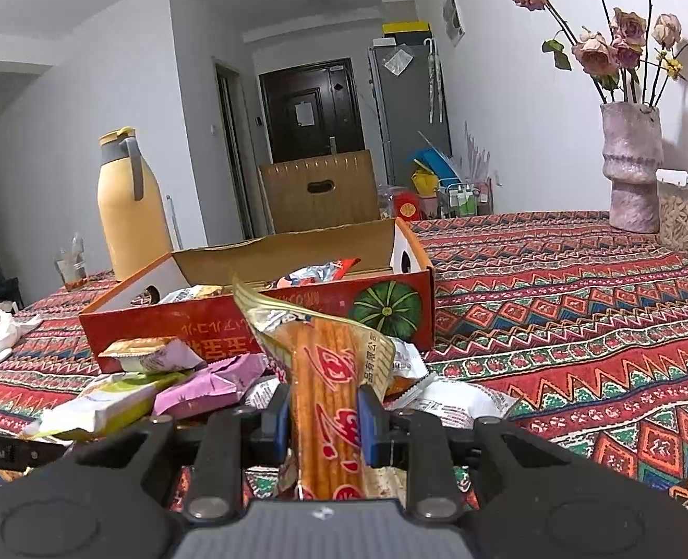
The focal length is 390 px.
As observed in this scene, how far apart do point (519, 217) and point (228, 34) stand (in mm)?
4160

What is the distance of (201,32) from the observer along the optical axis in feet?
9.461

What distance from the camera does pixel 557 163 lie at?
1157 millimetres

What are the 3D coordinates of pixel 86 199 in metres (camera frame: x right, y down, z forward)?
(-2.224, -0.737, 2.798)

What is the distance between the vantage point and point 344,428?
0.114m

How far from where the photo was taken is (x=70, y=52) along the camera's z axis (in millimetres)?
2352

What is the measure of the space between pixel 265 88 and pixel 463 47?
3.281m

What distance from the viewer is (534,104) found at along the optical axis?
4.021ft

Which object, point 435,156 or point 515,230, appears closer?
point 515,230

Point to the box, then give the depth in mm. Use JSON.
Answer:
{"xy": [222, 328], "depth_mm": 303}

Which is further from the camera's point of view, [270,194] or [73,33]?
[73,33]

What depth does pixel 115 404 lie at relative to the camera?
0.683 feet

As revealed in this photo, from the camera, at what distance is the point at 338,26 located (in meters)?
4.137

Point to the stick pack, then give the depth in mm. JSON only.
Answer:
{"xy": [328, 396], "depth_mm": 121}

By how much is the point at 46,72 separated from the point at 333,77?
3.350m

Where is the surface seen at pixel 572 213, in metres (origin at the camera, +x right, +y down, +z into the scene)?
(0.488, -0.146, 0.718)

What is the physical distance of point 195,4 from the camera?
2.717 m

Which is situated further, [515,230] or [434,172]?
[434,172]

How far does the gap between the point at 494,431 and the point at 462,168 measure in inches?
111.64
